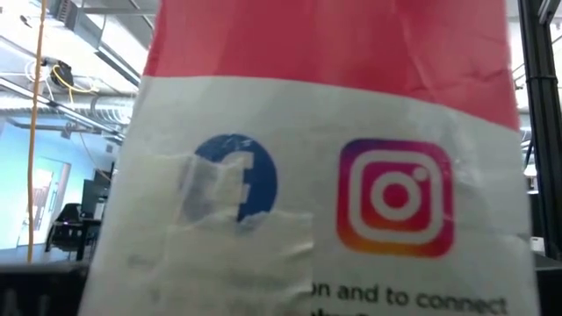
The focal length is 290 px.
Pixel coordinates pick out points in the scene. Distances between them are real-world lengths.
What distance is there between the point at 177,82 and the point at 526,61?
0.72 meters

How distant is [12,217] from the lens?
445.8 centimetres

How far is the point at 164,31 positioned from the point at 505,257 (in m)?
0.08

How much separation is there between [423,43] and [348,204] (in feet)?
0.13

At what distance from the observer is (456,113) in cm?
5.8

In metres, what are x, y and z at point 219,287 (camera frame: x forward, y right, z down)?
(0.049, -0.011, 0.022)

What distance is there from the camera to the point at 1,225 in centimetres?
435.8

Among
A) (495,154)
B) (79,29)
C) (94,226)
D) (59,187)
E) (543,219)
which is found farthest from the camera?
(59,187)

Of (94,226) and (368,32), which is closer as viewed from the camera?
(368,32)

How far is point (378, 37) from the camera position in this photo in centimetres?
6.2

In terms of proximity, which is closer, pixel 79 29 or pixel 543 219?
pixel 543 219

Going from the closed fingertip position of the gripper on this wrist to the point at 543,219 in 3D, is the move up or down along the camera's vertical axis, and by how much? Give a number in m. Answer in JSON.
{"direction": "down", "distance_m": 0.082}

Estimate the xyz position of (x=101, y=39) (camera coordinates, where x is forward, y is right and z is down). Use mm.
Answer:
(3170, -2053, -1365)

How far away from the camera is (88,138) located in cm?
475.8

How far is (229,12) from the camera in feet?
0.21

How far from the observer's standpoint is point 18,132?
463.0 cm

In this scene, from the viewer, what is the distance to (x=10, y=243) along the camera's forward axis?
4.39 m

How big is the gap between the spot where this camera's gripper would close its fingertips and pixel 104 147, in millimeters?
5653

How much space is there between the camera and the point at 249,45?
6.2 cm

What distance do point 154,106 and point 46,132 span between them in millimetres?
5957

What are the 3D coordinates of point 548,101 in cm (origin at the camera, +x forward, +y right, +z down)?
(51.8, 48.8, -11.0)

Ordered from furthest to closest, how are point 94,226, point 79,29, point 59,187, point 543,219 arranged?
point 59,187 → point 94,226 → point 79,29 → point 543,219

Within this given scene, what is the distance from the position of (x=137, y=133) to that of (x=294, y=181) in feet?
0.12

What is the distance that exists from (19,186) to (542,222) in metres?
6.26

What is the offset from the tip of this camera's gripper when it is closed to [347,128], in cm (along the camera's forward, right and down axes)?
(-5.3, 0.3, -2.5)

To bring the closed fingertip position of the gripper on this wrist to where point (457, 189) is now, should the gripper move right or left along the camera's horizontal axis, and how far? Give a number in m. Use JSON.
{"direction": "right", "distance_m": 0.023}

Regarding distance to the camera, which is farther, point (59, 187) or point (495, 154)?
point (59, 187)
